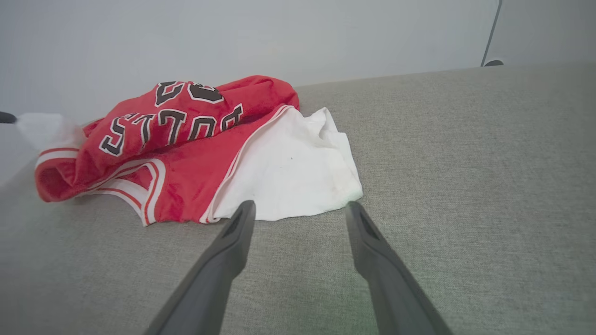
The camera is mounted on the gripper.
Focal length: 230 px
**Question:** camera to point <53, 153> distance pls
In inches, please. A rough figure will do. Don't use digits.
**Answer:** nine inches

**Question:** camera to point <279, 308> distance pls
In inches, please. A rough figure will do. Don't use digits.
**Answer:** six inches

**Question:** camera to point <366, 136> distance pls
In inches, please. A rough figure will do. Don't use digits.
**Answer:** nine inches

